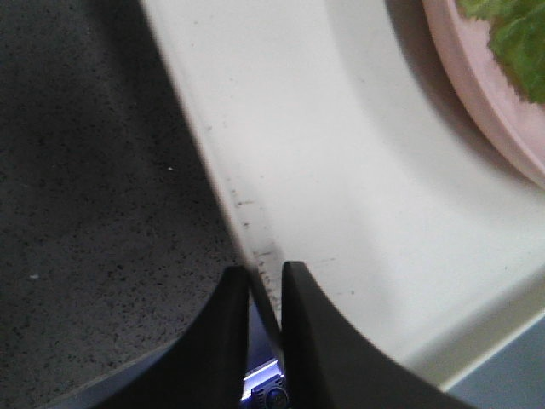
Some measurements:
distance from camera to the spot at pixel (x=412, y=274)? (Unit: millimetres) Roughly is fine.
=> 152 millimetres
Which one's further back, the spot at pixel (x=219, y=52) or the spot at pixel (x=284, y=362)?
=> the spot at pixel (x=219, y=52)
Along the viewing direction, how far away is the spot at pixel (x=348, y=313)? (Unit: millimetres) Roughly is fine.
=> 144 millimetres
is the spot at pixel (x=384, y=368) behind the spot at pixel (x=261, y=23) depth-wise
Answer yes or no.
=> no
Guess how far the spot at pixel (x=245, y=232) is from the lens. (Unit: millimetres) Roughly is fine.
=> 135 millimetres
What's the distance between the spot at pixel (x=412, y=274) and the spot at pixel (x=245, y=232)? (Unit: millimetres) Roughly is fine.
=> 64 millimetres
